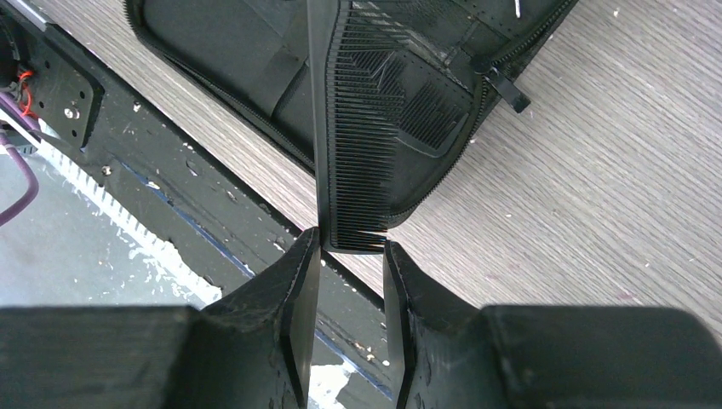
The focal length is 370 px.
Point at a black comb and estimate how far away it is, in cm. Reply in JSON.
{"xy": [357, 36], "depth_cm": 10.6}
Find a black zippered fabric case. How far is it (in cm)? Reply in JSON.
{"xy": [232, 42], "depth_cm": 22.1}
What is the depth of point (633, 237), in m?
0.198
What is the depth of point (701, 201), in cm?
18.2
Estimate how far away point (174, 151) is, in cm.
29.6
